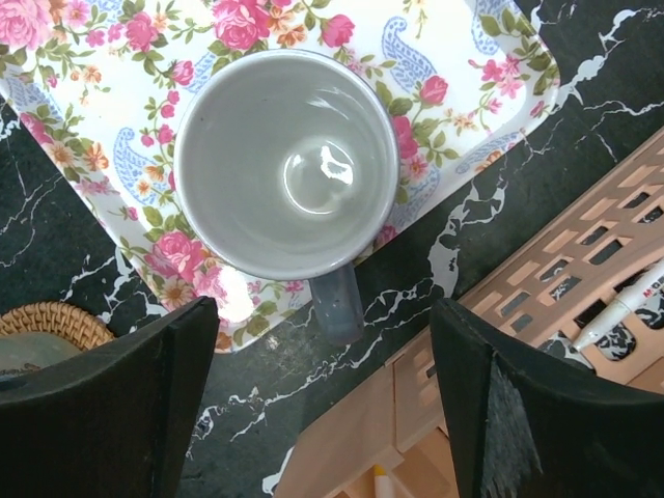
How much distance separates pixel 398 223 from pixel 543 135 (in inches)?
3.17

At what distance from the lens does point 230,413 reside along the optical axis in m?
0.24

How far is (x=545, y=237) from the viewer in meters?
0.20

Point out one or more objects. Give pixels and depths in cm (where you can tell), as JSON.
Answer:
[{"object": "floral tray", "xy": [470, 47], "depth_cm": 20.8}, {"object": "small whitish cup", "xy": [285, 164]}]

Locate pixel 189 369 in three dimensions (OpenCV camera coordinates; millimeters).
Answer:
(-39, 33, 123)

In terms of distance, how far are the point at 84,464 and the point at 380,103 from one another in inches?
4.36

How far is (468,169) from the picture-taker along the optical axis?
0.20 metres

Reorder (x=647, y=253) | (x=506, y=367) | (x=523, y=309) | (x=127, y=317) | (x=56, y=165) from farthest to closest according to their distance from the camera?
(x=127, y=317) → (x=56, y=165) → (x=523, y=309) → (x=647, y=253) → (x=506, y=367)

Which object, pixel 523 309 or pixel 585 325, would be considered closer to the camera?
pixel 523 309

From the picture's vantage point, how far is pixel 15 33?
0.24 m

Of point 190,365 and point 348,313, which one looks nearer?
point 190,365

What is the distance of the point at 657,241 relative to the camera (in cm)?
12.5

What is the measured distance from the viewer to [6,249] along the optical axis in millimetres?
251

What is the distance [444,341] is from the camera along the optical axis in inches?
5.10

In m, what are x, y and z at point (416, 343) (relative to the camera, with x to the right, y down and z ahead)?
(0.042, 0.047, 0.219)

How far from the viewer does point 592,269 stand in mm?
143

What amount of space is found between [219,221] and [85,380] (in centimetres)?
7.2
